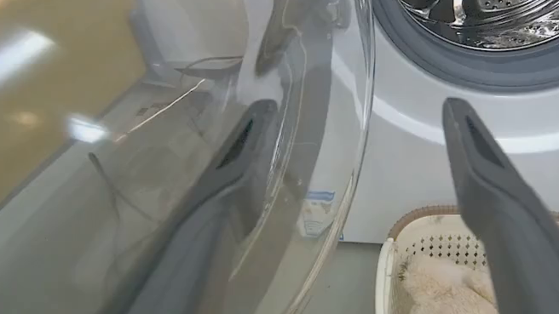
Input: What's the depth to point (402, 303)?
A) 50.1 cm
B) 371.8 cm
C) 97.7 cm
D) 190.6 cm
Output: A
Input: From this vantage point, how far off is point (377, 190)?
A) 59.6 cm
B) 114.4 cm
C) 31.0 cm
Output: A
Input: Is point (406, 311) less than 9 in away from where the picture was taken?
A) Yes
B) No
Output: B
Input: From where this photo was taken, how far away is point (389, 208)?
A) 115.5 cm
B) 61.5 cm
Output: B
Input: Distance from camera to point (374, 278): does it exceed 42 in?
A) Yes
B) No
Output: B
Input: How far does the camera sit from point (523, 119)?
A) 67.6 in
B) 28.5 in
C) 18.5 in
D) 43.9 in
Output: C
